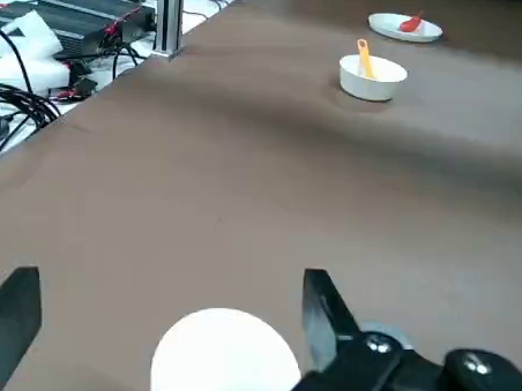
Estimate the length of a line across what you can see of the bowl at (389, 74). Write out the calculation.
Real size ≈ 10.5 cm
Edges: (339, 75), (401, 82)
Apparent size = √((401 − 339)² + (82 − 75)²) = 62 px
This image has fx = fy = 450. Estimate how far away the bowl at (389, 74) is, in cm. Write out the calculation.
Distance = focal length × real size ÷ apparent size = 450 × 10.5 ÷ 62 = 76.2 cm
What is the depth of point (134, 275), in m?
0.43
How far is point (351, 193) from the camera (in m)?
0.57
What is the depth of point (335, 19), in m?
1.22
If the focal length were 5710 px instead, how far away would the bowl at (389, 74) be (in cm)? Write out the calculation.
Distance = focal length × real size ÷ apparent size = 5710 × 10.5 ÷ 62 = 967.0 cm
